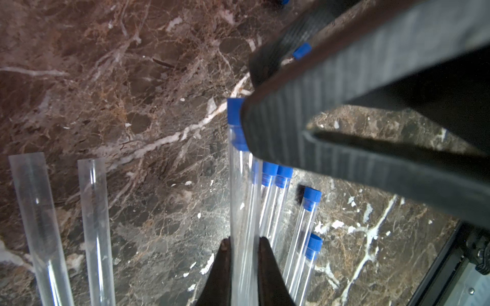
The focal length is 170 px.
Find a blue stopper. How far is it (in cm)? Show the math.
Pixel: (315, 241)
Opposite edges: (308, 259), (318, 236)
Apparent size = √((318 − 308)² + (259 − 236)²) = 25 px
Real size ≈ 2.3 cm
Distance from the camera = focal length × real size / apparent size = 170 × 2.3 / 25 = 15.6 cm
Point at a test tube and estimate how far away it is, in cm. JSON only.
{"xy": [53, 287], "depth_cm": 12.8}
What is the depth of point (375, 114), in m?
0.198
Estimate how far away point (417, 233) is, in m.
0.222
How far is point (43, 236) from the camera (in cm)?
12.4
